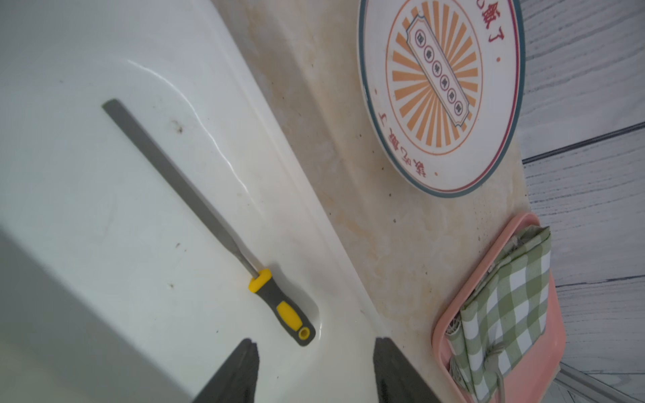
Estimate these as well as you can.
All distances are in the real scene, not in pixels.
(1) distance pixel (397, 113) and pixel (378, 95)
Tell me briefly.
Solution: About 2.5 centimeters.
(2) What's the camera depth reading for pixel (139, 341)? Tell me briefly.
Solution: Depth: 12.6 centimeters.
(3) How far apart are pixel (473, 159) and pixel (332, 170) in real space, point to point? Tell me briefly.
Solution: About 14.8 centimeters, straight-line.
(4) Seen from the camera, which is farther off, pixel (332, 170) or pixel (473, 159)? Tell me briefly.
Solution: Pixel (473, 159), by depth.
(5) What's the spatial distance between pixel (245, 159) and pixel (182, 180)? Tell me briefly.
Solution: approx 3.5 centimeters
